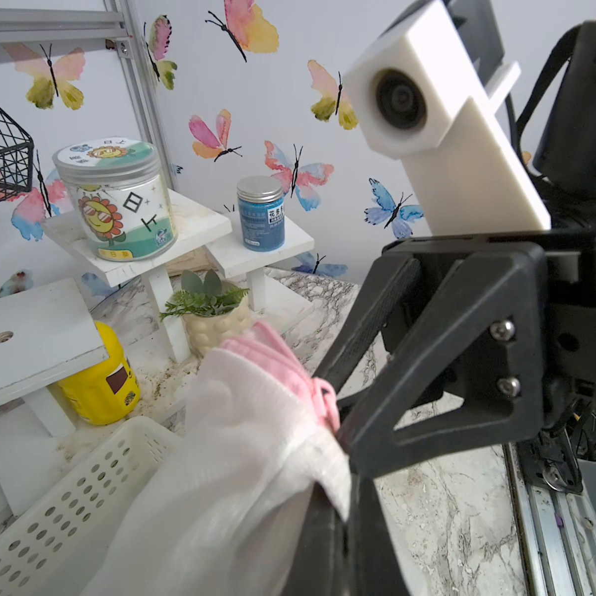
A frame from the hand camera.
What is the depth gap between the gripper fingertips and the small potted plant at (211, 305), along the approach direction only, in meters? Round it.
0.37 m.

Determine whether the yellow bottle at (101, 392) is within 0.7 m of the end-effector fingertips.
Yes.

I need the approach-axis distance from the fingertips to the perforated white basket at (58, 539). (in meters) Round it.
0.13 m.

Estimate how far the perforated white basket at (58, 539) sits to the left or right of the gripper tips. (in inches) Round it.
Left 11 in.

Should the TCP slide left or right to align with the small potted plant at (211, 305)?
Left.

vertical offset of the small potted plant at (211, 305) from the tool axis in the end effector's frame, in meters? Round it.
Down 0.13 m.

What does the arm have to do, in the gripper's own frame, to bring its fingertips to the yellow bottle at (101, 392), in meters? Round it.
Left 0.29 m / down 0.18 m / forward 0.25 m.

